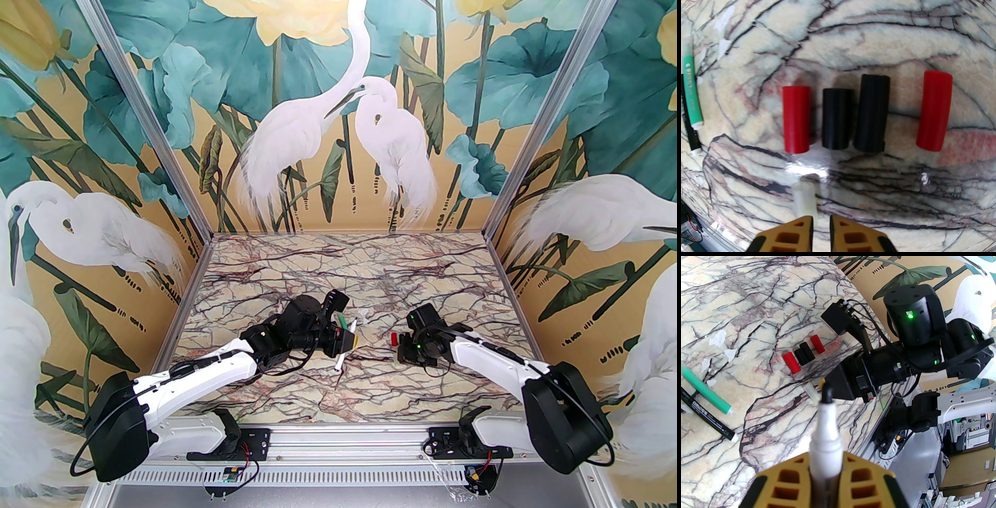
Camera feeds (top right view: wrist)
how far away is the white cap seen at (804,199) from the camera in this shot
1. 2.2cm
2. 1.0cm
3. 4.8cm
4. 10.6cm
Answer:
4. 10.6cm
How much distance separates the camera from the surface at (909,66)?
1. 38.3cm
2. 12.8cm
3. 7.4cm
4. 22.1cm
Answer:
3. 7.4cm
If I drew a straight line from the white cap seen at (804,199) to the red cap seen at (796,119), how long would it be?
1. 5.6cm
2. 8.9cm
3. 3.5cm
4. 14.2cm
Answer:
1. 5.6cm
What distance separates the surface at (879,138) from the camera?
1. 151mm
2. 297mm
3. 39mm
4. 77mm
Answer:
4. 77mm
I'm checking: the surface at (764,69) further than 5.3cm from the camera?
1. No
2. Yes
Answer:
2. Yes
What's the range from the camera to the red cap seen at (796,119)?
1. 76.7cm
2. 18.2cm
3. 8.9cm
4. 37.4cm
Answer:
3. 8.9cm
